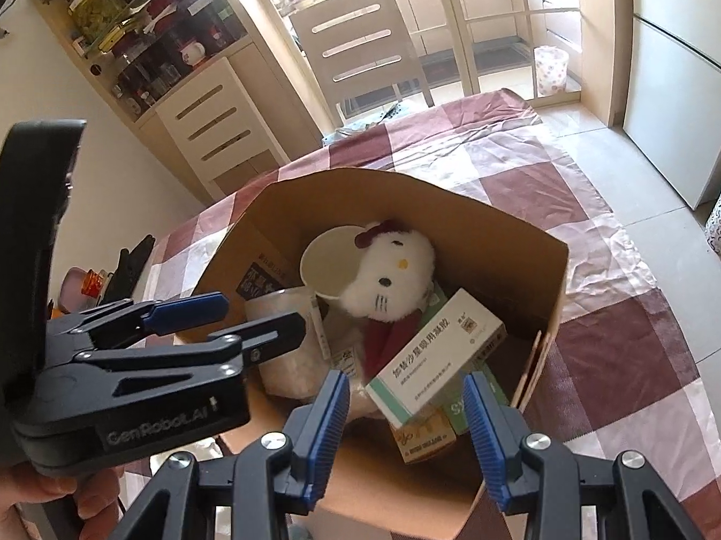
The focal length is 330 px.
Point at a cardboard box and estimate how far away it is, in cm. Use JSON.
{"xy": [507, 262], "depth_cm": 19.2}
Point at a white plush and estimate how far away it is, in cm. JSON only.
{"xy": [388, 286], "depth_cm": 21.7}
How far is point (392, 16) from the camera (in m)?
0.788
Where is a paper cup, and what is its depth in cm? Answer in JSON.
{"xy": [332, 257], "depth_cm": 27.1}
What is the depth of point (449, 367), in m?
0.189
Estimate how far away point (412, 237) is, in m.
0.227
